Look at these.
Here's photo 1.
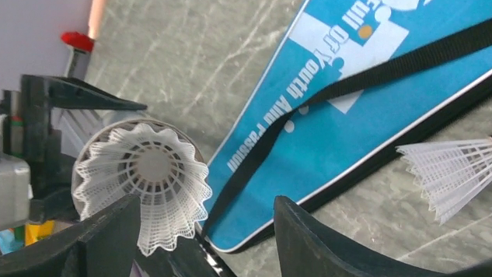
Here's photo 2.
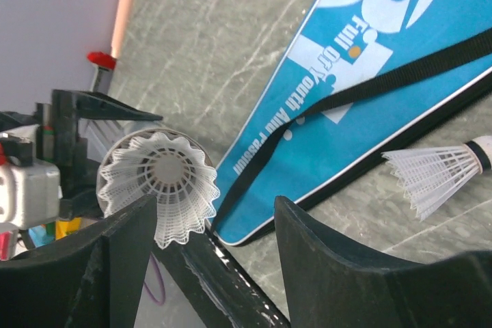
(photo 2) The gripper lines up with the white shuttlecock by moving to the right.
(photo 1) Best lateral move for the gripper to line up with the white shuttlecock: right.
